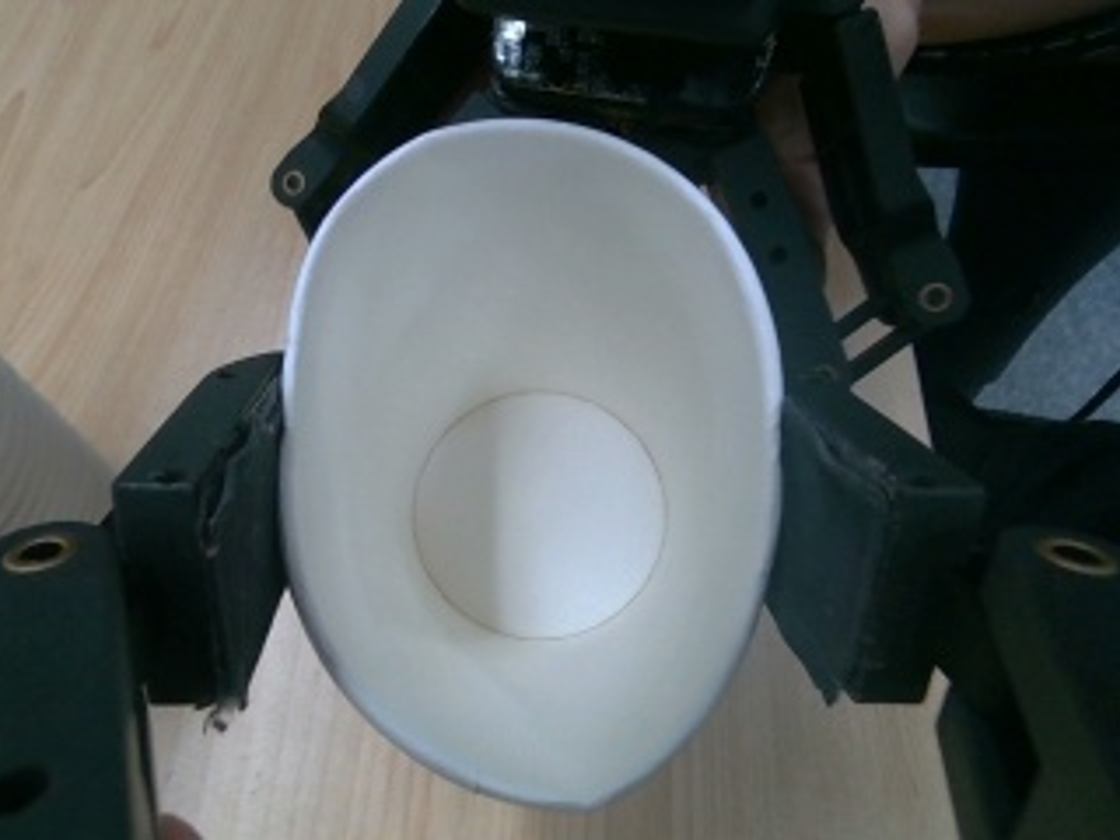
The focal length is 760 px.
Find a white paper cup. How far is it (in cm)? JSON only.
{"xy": [537, 509], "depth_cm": 14.1}
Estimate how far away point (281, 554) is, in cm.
9.6
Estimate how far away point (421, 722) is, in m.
0.090
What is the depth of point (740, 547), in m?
0.098
